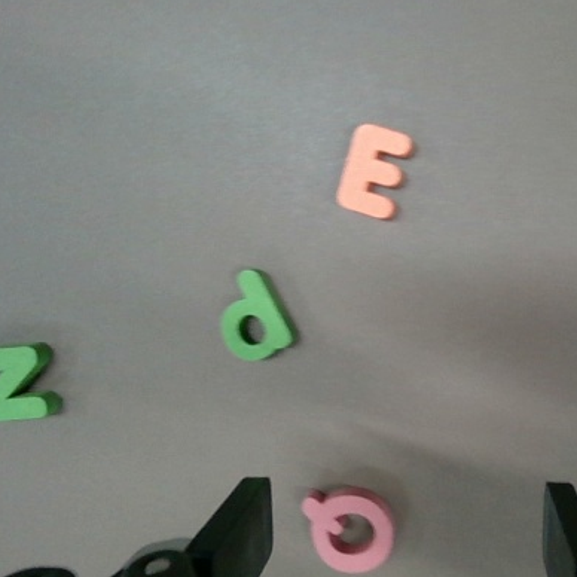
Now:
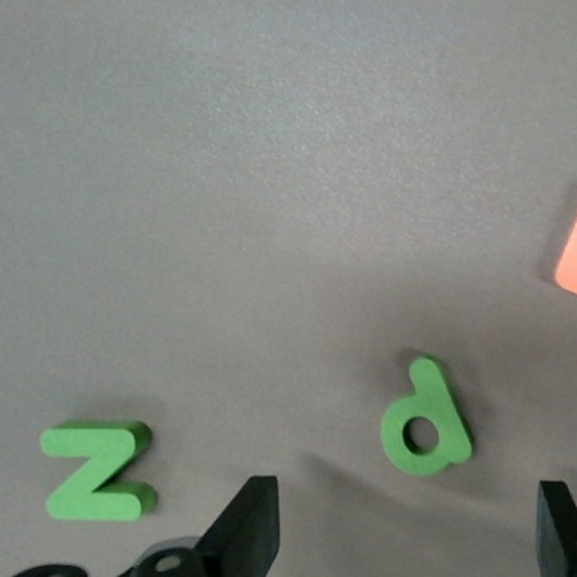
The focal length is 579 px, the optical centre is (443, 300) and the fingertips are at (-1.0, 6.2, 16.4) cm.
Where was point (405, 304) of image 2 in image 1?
[233, 230]
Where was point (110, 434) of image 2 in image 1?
[16, 351]
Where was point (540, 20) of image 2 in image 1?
[311, 3]
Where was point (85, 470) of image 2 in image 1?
[0, 381]
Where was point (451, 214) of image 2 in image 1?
[261, 159]
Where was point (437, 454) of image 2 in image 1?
[266, 343]
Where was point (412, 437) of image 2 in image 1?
[247, 332]
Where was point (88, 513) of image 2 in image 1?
[5, 415]
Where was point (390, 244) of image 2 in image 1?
[218, 185]
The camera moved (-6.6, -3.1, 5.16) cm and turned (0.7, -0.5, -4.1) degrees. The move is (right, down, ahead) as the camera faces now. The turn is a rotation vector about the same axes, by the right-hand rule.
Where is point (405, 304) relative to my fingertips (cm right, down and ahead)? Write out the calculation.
Same point in image 1: (233, 230)
Lens distortion: small
With the camera's turn undone = (233, 230) rotated by (-0.7, 0.5, 4.1) degrees = (244, 223)
Parallax in x = 244 - 405 = -161 px
Pixels from centre = 244 - 443 = -199 px
Depth = (focal length * move right - pixels from centre * move ahead) / parallax = (579 * (-6.6) - (-199) * 5.16) / (-161) = (-3821.4 - (-1026.84)) / (-161) = -2794.56 / (-161) = 17.4 cm
Right of the camera = (x - centre x) * depth / focal length = (405 - 443) * 17.4 / 579 = -1.1 cm
Down from the camera = (y - centre y) * depth / focal length = (304 - 300) * 17.4 / 579 = 0.1 cm
From the fingertips = (right, down, depth) - fingertips = (-1.1, 0.1, 17.4) - (-1.0, 6.2, 16.4) = (-0.1, -6.1, 1.0) cm
Is that point where the fingertips would close? no
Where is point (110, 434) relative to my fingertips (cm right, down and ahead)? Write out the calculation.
Same point in image 1: (16, 351)
Lens distortion: small
With the camera's turn undone = (16, 351) rotated by (-0.7, 0.5, 4.1) degrees = (21, 327)
Parallax in y = 327 - 434 = -107 px
Pixels from centre = 327 - 300 = 27 px
Depth = (focal length * move down - pixels from centre * move ahead) / parallax = (579 * (-3.1) - 27 * 5.16) / (-107) = (-1794.9 - 139.32) / (-107) = -1934.22 / (-107) = 18.1 cm
Right of the camera ~ -10.6 cm
Down from the camera ~ 4.2 cm
From the fingertips = (right, down, depth) - fingertips = (-10.6, 4.2, 18.1) - (-1.0, 6.2, 16.4) = (-9.6, -2.0, 1.7) cm
Is that point where the fingertips would close? no
